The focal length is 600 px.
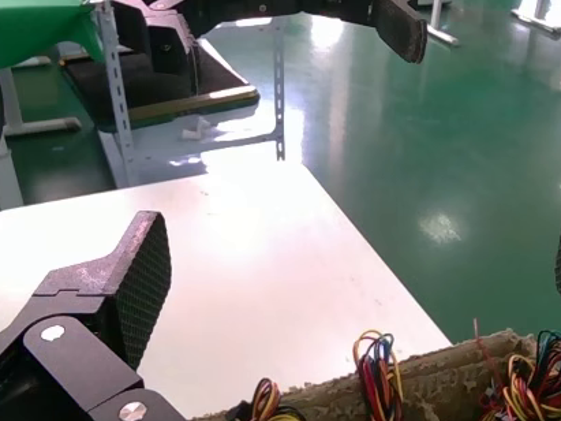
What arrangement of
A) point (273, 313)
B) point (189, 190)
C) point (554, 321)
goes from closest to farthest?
point (273, 313), point (189, 190), point (554, 321)

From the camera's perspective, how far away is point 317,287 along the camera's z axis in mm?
862

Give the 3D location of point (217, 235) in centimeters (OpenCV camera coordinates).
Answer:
(-9.9, 4.0, 97.3)

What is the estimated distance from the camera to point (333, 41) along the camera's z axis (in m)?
3.447

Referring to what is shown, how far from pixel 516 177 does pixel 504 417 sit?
2005 mm

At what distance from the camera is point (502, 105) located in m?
2.756

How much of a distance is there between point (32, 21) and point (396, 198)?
4.308 ft

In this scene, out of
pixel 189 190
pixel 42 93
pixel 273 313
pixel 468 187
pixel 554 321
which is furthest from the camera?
pixel 42 93

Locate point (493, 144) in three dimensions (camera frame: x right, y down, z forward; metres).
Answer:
(0.904, -0.281, 2.456)

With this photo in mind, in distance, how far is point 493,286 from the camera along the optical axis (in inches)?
68.48

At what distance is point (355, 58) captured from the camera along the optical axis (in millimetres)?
3264

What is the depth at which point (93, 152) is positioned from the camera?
241.8 cm

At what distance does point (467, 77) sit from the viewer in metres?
3.047

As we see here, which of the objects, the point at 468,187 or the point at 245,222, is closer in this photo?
the point at 245,222

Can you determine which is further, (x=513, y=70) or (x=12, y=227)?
(x=513, y=70)

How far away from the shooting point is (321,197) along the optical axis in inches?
41.54

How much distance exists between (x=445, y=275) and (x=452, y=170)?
632mm

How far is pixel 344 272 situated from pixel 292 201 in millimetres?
203

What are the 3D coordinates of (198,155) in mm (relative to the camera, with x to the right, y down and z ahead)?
(-240, -167, 1797)

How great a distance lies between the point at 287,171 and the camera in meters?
1.135

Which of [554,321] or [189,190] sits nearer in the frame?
[189,190]

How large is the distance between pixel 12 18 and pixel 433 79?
7.240 ft

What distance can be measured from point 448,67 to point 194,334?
8.929 ft
